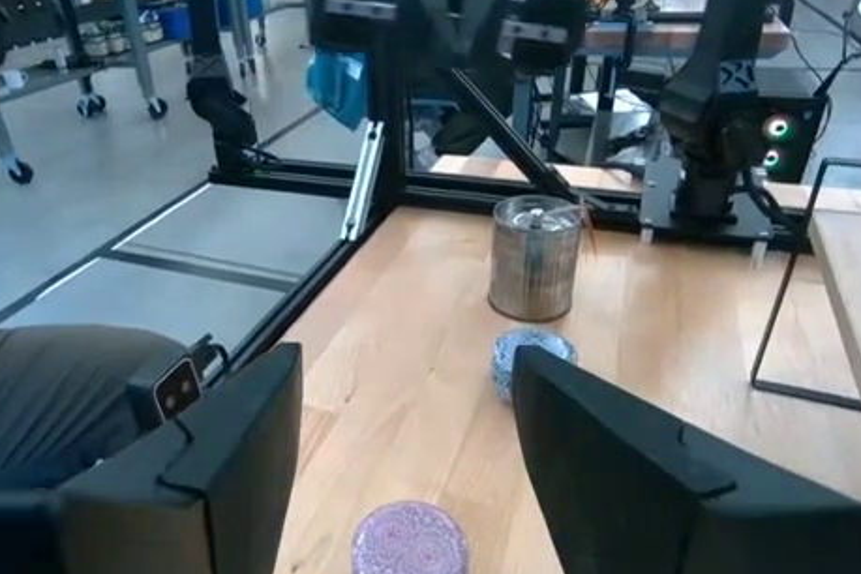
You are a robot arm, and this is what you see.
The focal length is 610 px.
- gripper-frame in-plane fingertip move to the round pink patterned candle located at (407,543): right by 1.6 centimeters, down by 19.3 centimeters
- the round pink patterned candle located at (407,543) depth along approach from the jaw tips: 15.2 centimeters
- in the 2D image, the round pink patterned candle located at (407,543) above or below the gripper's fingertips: below
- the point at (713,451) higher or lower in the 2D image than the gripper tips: lower
